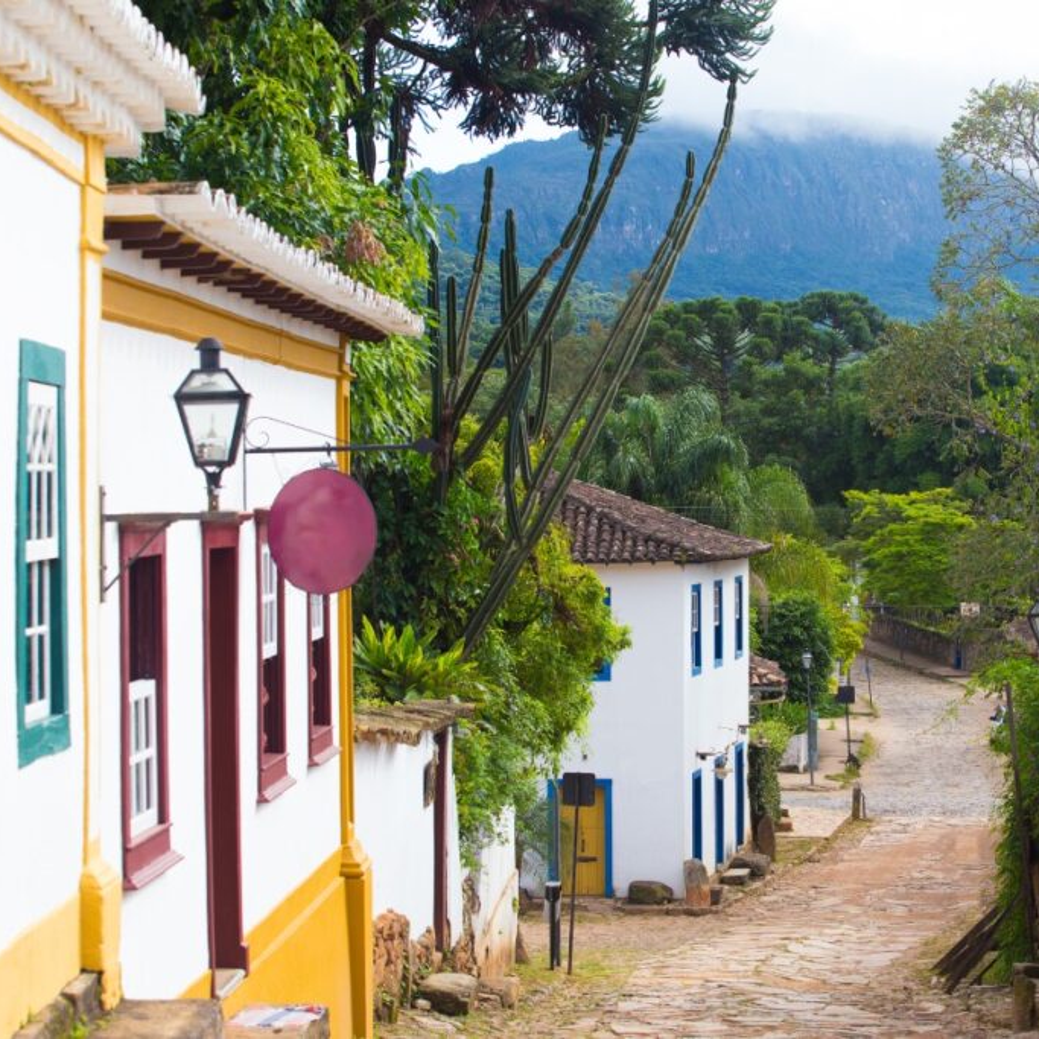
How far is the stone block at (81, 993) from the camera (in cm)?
666.0
